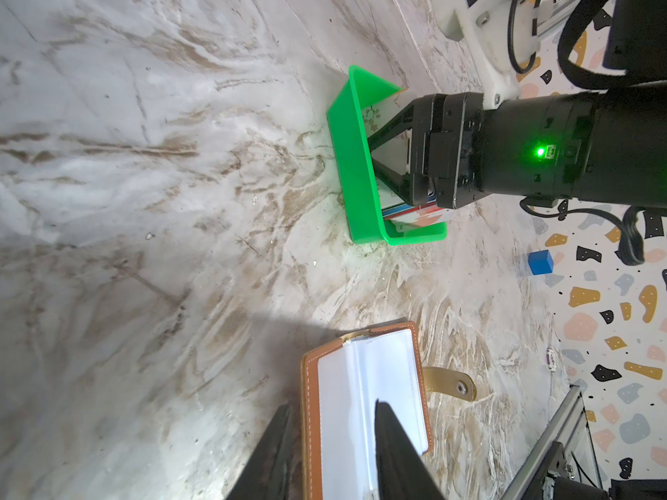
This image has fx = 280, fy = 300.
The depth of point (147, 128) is 154 millimetres.
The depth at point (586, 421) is 594 millimetres.
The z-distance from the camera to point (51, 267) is 118 millimetres.
